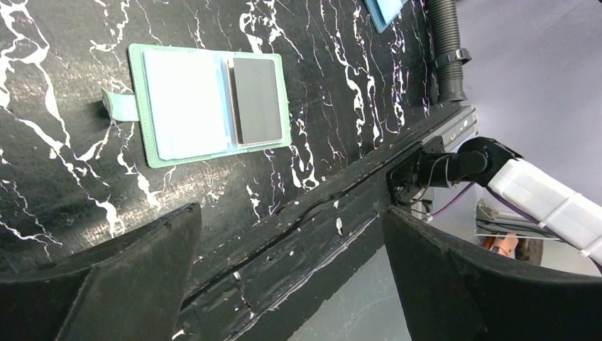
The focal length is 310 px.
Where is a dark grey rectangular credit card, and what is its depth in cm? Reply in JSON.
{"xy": [253, 89], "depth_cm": 31.9}
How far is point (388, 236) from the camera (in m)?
0.140
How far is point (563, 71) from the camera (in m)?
0.588
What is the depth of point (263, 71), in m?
0.324
